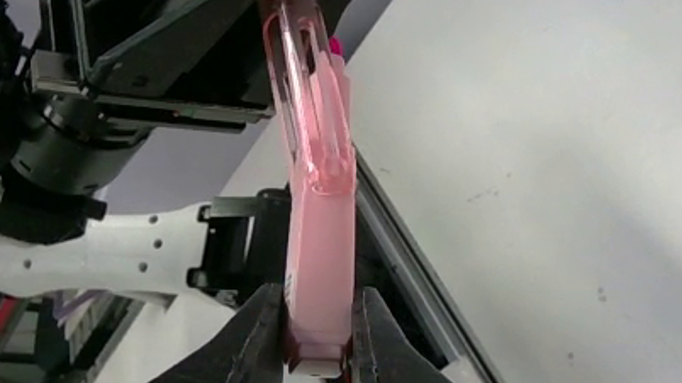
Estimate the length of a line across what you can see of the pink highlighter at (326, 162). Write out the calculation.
Actual size ≈ 1.5 cm
Edge pixels: (290, 165), (356, 160)
Size in the image = √((356 − 290)² + (165 − 160)²) = 66 px
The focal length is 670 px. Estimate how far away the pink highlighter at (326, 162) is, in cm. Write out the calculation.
Depth = focal length × actual size / size in the image = 670 × 1.5 / 66 = 15.2 cm
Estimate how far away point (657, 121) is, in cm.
39.6
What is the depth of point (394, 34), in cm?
64.1
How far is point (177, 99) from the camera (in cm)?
20.0
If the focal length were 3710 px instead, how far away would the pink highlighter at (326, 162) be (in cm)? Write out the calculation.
Depth = focal length × actual size / size in the image = 3710 × 1.5 / 66 = 84.3 cm
